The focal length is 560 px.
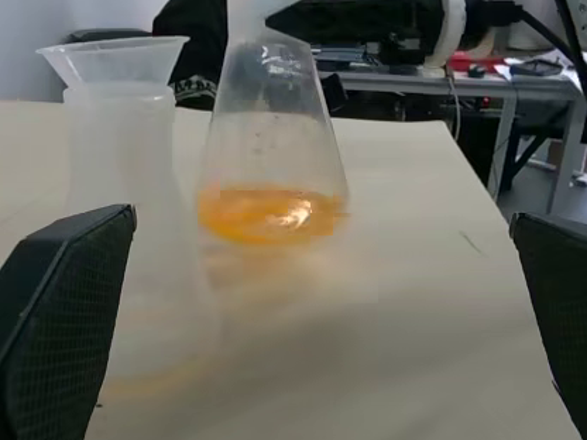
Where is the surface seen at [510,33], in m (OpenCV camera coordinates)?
(0.135, -0.117, 0.342)

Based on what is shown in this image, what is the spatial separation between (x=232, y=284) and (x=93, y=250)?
0.835 feet

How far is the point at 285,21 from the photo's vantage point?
1.063ft

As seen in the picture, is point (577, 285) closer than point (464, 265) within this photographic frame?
Yes

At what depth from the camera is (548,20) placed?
33.3 centimetres

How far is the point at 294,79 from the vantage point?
336 mm

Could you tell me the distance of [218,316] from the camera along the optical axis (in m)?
0.302

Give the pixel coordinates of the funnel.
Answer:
[112, 62]

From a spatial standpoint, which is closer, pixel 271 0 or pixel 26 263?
pixel 26 263

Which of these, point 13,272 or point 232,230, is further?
point 232,230

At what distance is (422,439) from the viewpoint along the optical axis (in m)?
0.227

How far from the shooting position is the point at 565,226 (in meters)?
0.089

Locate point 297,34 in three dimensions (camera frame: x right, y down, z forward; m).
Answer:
(0.002, -0.110, 0.326)

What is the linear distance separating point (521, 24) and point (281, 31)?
149 mm

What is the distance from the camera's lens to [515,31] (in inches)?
13.45

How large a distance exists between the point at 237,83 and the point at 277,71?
0.085ft

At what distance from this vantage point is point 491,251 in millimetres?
385
